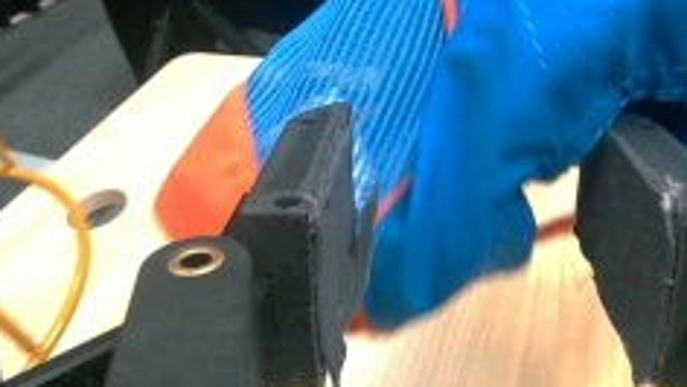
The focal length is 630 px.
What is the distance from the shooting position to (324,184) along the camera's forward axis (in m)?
0.08

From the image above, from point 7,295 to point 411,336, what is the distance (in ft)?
0.98

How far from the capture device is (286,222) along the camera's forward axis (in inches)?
3.00

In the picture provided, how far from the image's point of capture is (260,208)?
0.08 meters

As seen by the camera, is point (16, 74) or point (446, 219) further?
point (16, 74)

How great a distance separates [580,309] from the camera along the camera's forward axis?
389 mm

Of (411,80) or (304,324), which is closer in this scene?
(304,324)

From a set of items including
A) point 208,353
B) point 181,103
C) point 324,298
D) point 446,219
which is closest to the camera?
point 208,353

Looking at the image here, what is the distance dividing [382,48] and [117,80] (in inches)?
78.57

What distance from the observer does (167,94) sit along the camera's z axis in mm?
670

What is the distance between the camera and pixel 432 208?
102 mm

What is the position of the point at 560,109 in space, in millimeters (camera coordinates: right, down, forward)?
(33, -13, 92)

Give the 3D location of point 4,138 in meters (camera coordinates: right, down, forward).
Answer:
(-0.920, -0.156, 1.810)

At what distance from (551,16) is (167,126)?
57.2 centimetres

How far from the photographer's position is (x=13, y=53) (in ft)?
7.29

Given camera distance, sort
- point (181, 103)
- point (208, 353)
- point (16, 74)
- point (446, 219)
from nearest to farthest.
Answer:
point (208, 353)
point (446, 219)
point (181, 103)
point (16, 74)

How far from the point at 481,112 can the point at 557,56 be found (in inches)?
0.56

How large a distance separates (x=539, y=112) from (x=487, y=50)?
0.041ft

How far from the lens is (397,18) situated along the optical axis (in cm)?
11.7

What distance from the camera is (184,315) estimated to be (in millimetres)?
67

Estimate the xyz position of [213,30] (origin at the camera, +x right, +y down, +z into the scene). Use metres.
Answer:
(-0.325, -0.415, 1.609)

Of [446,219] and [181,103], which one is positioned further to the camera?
[181,103]

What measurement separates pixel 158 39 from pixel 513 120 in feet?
5.29
